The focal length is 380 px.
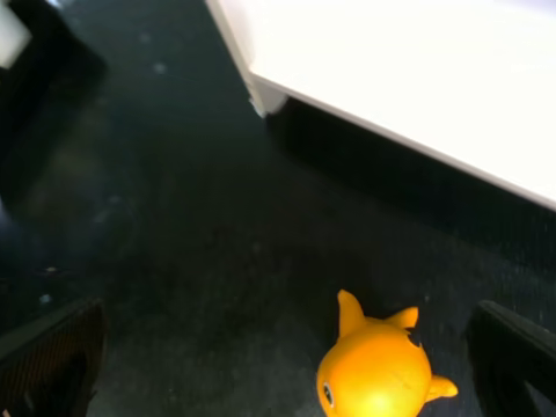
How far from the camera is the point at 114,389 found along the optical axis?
0.356 m

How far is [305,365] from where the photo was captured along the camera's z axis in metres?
0.334

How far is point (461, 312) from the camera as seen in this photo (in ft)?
1.071

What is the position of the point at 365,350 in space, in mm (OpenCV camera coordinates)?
(49, 80, 214)

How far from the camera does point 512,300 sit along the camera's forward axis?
0.321 meters

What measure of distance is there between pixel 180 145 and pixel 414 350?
1.084ft

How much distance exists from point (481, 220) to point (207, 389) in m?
0.293

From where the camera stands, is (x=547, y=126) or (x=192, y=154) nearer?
(x=547, y=126)

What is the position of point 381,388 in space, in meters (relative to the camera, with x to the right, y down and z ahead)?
(0.055, 0.096, 0.201)

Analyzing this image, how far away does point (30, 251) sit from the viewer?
42.6cm

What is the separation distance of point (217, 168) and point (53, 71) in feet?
0.994

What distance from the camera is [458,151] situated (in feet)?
0.908

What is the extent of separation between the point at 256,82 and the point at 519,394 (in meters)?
0.332

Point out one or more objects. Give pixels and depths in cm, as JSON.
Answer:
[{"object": "orange plastic duck", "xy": [375, 370], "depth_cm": 20.6}]

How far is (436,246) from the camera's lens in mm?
347

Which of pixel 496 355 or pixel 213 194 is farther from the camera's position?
pixel 213 194

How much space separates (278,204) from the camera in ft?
1.278

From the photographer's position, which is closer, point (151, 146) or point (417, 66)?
point (417, 66)
